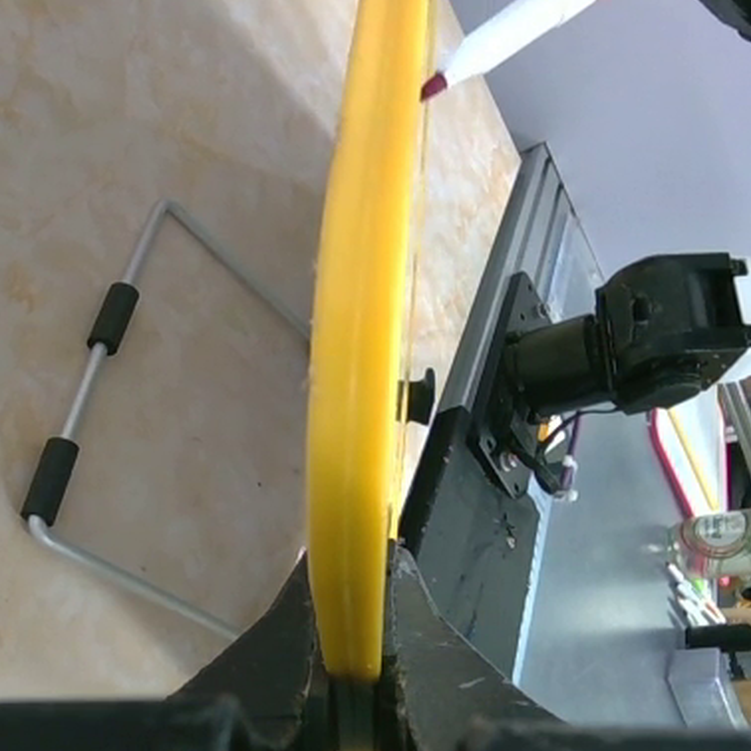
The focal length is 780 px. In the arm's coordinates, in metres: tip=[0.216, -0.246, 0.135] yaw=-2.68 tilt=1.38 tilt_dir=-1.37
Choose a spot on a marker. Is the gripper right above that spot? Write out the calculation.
Marker: pixel (521, 28)
Where the gripper would land: (13, 633)
Gap right in the image: about -0.005 m, after correcting for the viewing angle (in raw pixels, the point is right of the landing spot)
Gap up in the image: about 0.104 m
Image right, in the arm's axes = (cos(yaw), sin(yaw)) = (cos(-2.68), sin(-2.68)) = (-0.895, -0.445)
Image up, in the arm's axes = (-sin(yaw), cos(yaw)) = (0.445, -0.895)
Move = gap right * image right + gap up * image up = -0.005 * (-0.895, -0.445) + 0.104 * (0.445, -0.895) = (0.051, -0.091) m
Goal = tip + move = (0.216, -0.246) + (0.051, -0.091) = (0.267, -0.337) m
Length of the move = sqrt(0.051^2 + (-0.091)^2) = 0.104 m
Lined up (within 0.02 m)? 0.104 >= 0.02, so no
